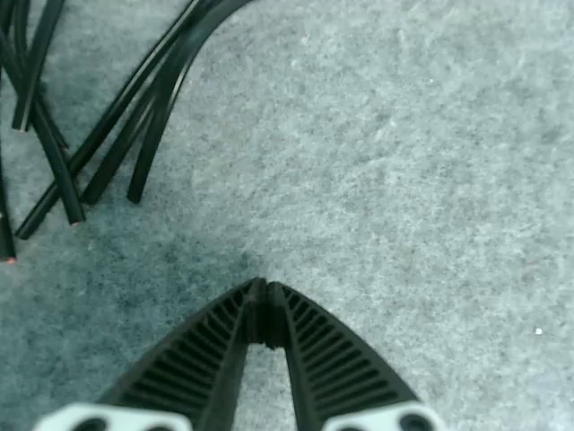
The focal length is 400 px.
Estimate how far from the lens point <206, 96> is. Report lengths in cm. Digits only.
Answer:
14.9
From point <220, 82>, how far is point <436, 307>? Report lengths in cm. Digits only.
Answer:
11.2
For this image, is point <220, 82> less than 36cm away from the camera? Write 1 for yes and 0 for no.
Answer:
1
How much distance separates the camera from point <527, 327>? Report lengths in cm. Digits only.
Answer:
13.9
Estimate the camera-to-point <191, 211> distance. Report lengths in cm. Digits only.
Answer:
14.3
